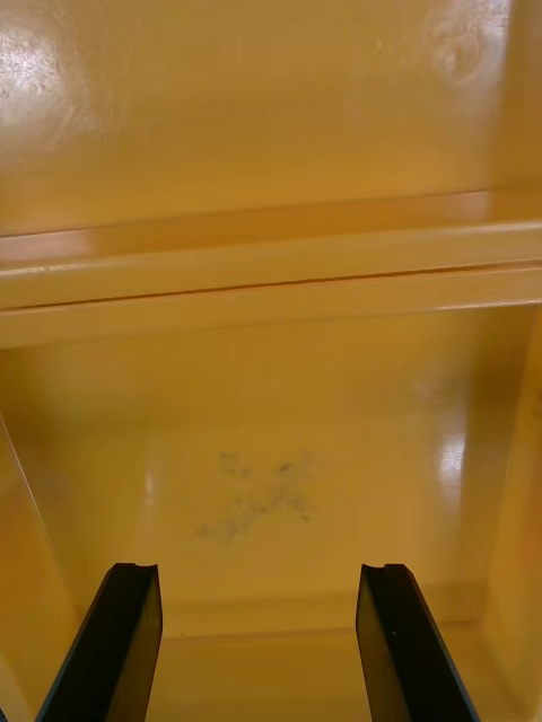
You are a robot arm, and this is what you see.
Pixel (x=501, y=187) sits 0.208 m from the camera.
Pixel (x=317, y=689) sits 0.299 m from the camera.
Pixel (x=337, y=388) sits 0.250 m from the camera.
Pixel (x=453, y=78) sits 0.190 m from the camera.
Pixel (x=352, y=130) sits 0.197 m from the camera.
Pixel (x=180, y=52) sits 0.185 m from the camera.
